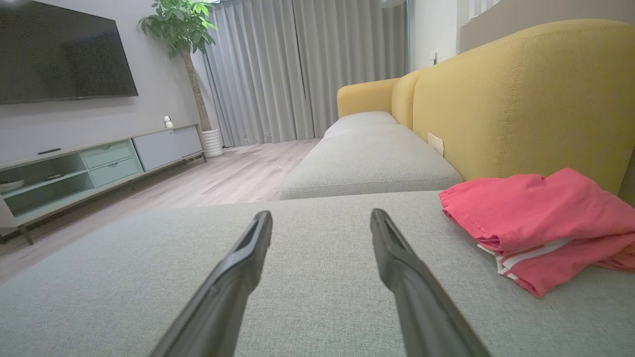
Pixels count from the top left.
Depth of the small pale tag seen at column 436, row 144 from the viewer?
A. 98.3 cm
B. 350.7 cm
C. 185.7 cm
A. 98.3 cm
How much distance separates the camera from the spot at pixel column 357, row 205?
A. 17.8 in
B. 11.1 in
A. 17.8 in
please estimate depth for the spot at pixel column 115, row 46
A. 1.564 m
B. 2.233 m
B. 2.233 m
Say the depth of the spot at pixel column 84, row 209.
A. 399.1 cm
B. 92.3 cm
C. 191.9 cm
C. 191.9 cm
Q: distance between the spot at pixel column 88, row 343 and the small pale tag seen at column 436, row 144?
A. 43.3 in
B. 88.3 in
A. 43.3 in
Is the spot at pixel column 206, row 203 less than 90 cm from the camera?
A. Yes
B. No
B. No
